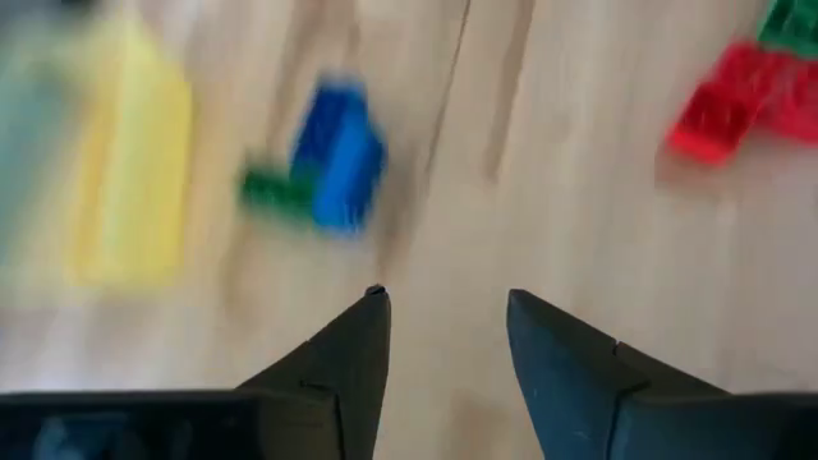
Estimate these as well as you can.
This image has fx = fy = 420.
how far left or right do the fingers have to go to be in line with the block seen at (711, 128)
=> For the block seen at (711, 128): 14.5 centimetres to the right.
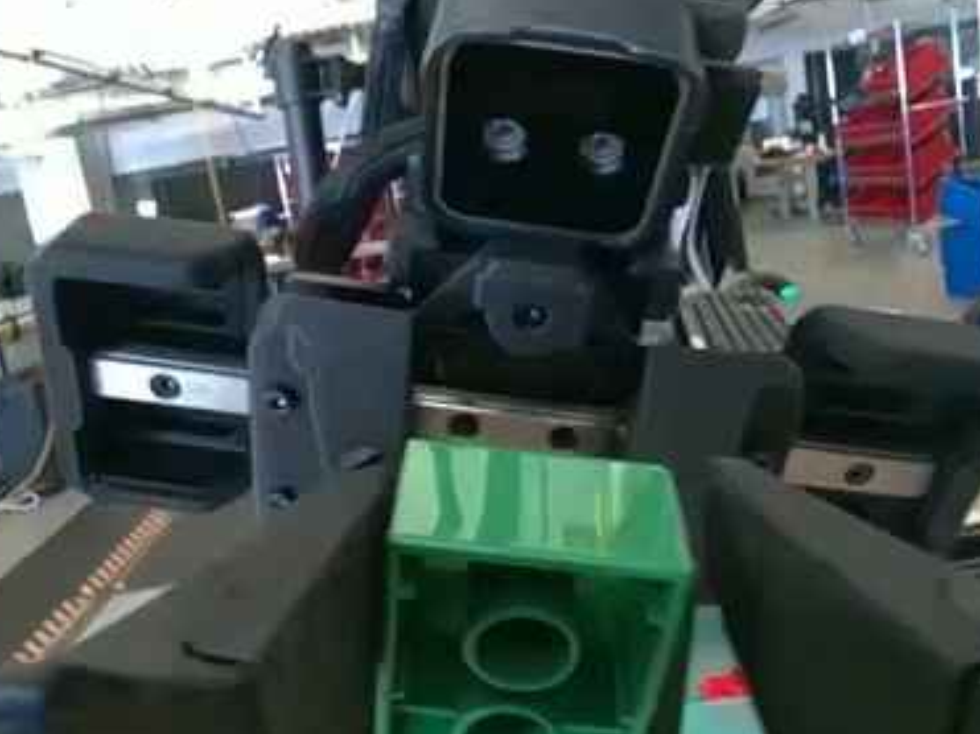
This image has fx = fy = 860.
how far left or right do the fingers have to go to be in line with the green block
=> For the green block: 0.3 centimetres to the left.
